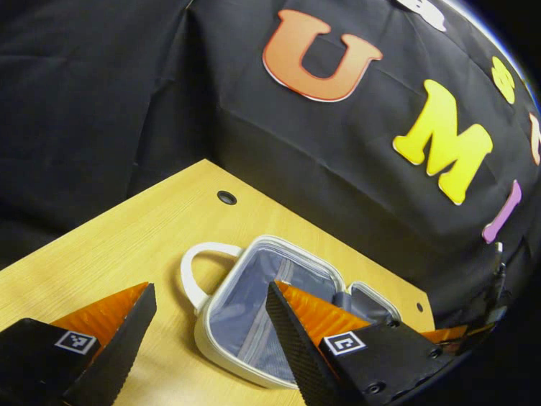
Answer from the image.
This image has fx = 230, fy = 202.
what depth is the suitcase seen at 219,332 at
Answer:
roughly 20.9 centimetres
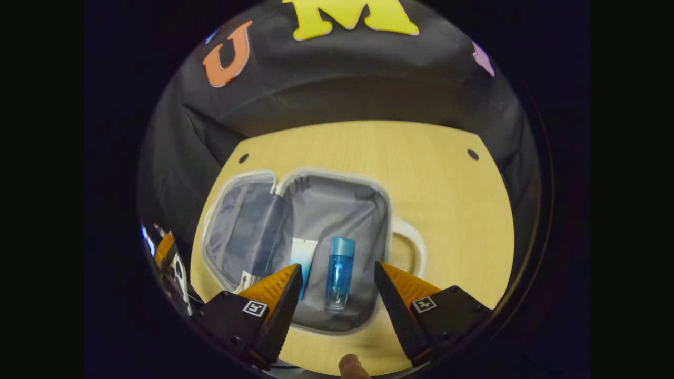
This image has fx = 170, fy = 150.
what depth is the surface at 332,111 at
Answer:
roughly 52.4 centimetres
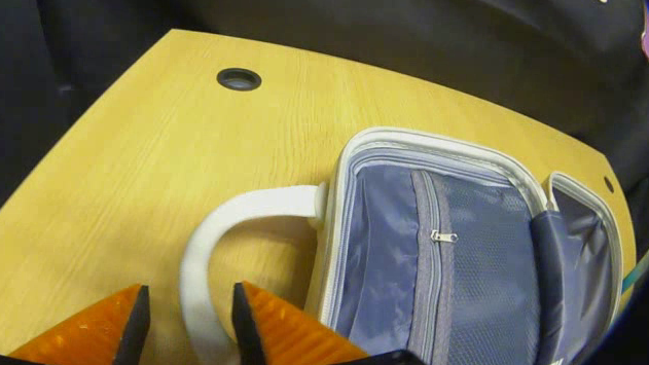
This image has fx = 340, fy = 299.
what depth is the surface at 19,142 at
Answer:
roughly 36.7 centimetres
